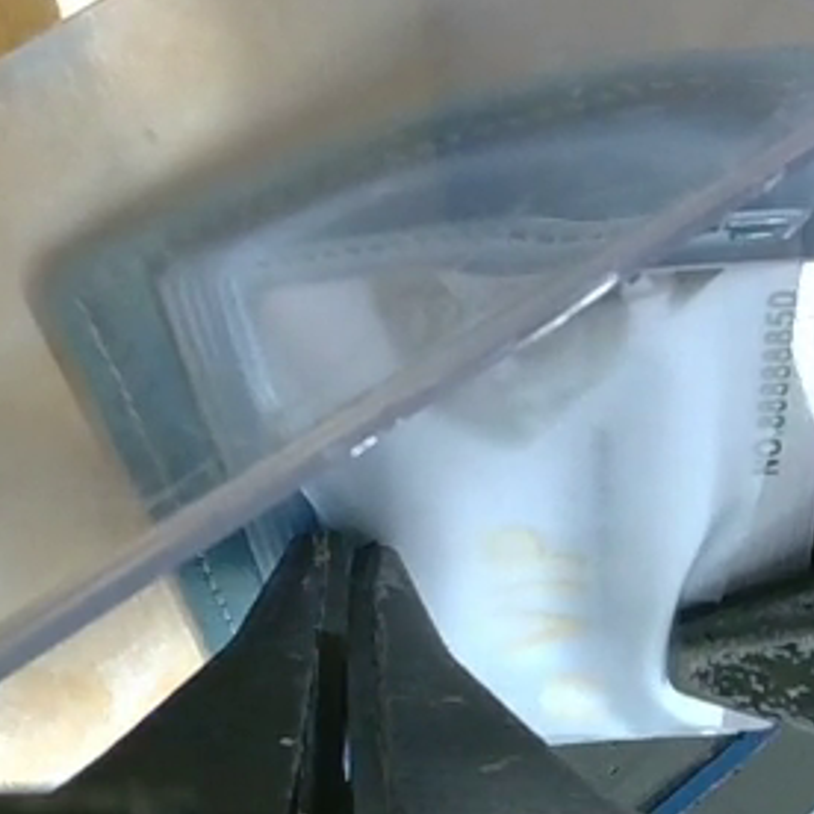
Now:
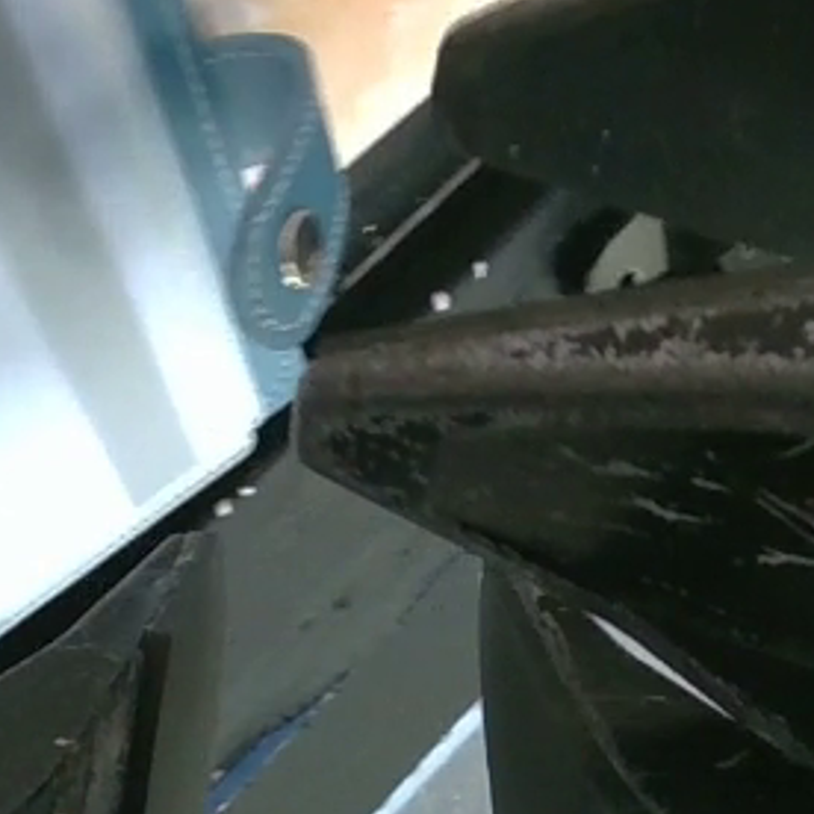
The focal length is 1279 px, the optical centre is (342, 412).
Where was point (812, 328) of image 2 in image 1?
moved
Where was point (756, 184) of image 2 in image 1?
moved
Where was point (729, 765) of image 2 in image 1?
on the gripper
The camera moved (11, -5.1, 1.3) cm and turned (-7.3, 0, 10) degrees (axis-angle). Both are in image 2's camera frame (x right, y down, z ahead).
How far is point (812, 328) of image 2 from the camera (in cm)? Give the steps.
In image 1: it moved, so can't triangulate
Estimated depth ≈ 6.6 cm
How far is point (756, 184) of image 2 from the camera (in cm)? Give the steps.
In image 1: it moved, so can't triangulate
Estimated depth ≈ 10.7 cm
